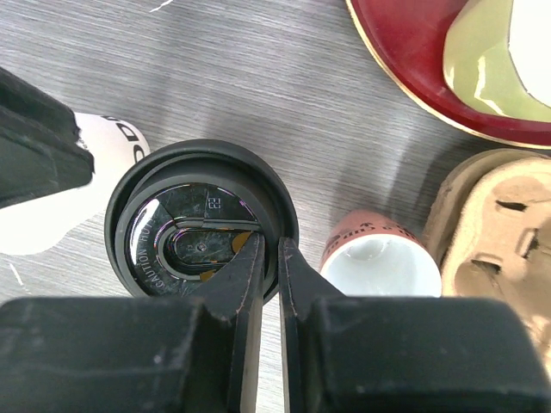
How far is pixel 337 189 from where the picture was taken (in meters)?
0.266

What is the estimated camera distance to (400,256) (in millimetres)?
233

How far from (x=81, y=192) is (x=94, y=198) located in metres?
0.016

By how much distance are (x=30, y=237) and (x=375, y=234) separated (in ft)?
0.627

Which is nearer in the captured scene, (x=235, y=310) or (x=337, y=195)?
(x=235, y=310)

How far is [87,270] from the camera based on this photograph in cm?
31.8

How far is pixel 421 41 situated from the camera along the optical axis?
0.225 m

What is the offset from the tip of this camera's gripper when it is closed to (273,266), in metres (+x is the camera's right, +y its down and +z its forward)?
(0.001, 0.008, -0.005)

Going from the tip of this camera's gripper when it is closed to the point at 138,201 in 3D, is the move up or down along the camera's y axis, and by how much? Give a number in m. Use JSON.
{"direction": "up", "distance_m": 0.020}

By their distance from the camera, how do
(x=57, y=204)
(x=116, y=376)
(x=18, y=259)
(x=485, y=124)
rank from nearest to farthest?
(x=116, y=376) < (x=57, y=204) < (x=485, y=124) < (x=18, y=259)

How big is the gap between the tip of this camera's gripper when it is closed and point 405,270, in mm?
113

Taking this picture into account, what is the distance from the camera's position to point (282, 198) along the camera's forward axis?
14.7 centimetres

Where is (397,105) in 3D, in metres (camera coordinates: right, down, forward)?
(0.088, -0.073, 0.244)

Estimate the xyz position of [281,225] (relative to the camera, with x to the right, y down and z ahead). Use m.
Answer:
(0.002, 0.009, 0.149)

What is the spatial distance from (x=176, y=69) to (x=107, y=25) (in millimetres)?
63

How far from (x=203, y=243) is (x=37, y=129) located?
0.071m

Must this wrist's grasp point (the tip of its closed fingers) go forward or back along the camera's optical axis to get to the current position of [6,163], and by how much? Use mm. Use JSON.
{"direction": "back", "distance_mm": 46}

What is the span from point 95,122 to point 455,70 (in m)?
0.228

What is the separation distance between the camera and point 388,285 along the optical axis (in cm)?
23.0

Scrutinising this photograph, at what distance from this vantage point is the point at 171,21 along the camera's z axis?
0.821 feet

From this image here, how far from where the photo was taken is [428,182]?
10.04 inches

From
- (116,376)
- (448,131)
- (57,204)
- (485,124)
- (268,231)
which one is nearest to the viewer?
(116,376)

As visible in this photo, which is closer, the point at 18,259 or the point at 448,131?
the point at 448,131

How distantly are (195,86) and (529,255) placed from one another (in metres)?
0.270

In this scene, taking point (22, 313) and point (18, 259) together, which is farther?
point (18, 259)

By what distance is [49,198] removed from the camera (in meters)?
0.179

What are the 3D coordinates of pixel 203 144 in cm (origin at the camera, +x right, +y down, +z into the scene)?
(-3.1, -2.6, 14.2)
